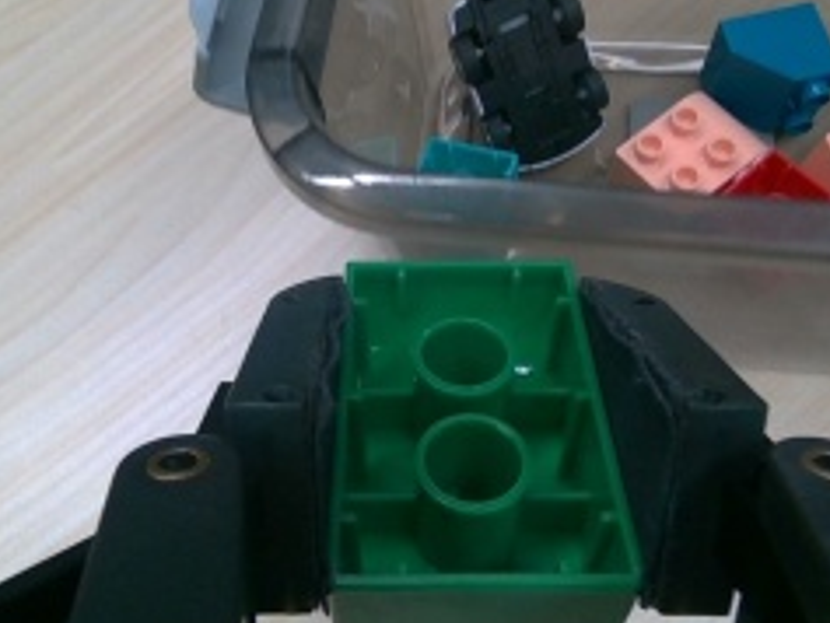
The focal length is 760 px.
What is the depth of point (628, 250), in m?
0.134
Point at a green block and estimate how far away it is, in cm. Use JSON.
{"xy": [485, 540], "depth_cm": 8.2}
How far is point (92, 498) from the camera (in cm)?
25.6
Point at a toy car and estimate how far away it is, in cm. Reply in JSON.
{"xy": [520, 54], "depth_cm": 24.6}
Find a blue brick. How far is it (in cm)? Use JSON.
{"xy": [772, 68], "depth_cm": 24.5}
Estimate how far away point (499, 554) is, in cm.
8.5
